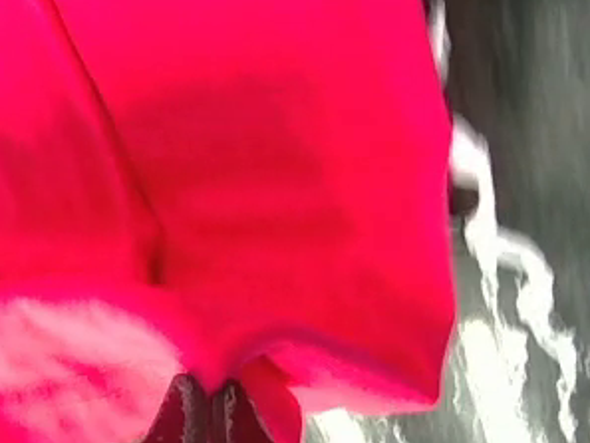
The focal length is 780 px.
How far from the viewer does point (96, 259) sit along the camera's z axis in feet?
0.809

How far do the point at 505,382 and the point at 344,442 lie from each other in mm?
78

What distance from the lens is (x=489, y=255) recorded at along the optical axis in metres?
0.229

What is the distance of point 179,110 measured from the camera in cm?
22.1

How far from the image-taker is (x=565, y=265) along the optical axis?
8.74 inches

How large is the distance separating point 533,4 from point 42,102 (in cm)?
13.7

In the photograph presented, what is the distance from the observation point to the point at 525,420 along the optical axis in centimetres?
26.1

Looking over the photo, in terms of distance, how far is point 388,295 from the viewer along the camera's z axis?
225 mm

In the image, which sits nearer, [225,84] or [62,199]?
[225,84]

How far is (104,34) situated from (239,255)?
0.074m

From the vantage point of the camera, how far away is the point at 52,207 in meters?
0.249

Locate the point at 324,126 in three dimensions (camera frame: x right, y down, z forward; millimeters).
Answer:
(7, -25, 213)

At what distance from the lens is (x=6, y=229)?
0.258 metres

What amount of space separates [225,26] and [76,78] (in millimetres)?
49

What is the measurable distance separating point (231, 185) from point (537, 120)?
85mm

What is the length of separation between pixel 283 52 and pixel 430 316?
3.35 inches

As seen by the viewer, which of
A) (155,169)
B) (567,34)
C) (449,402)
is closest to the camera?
(567,34)

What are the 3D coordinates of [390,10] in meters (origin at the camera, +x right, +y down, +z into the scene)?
(0.022, -0.050, 0.194)

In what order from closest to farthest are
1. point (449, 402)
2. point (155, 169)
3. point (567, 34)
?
1. point (567, 34)
2. point (155, 169)
3. point (449, 402)

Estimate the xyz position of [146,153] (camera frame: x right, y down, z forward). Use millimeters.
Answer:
(-45, -20, 232)

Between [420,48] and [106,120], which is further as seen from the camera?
[106,120]

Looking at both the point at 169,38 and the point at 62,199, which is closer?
the point at 169,38

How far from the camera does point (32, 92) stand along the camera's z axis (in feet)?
0.754
